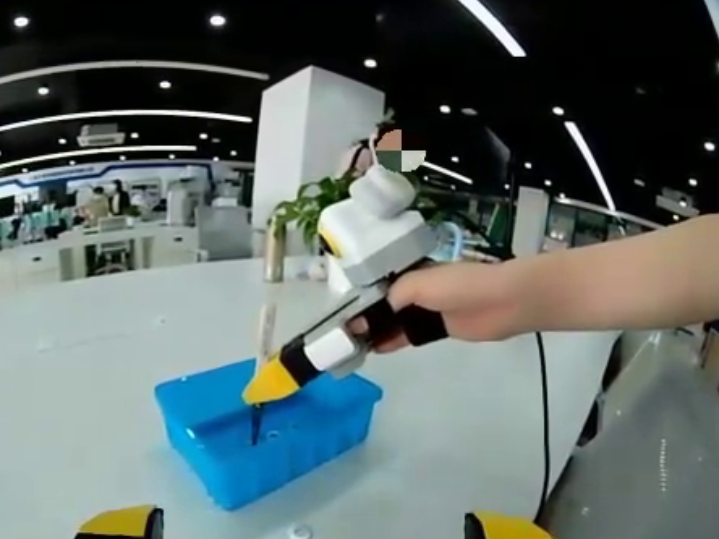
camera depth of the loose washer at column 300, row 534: 0.18 m
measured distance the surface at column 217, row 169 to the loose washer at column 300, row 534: 5.41 m
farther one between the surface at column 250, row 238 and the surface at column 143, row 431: The surface at column 250, row 238
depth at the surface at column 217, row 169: 4.83 m
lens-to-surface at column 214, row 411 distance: 0.28 m
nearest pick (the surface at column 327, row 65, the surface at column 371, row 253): The surface at column 371, row 253
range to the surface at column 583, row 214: 4.63 m
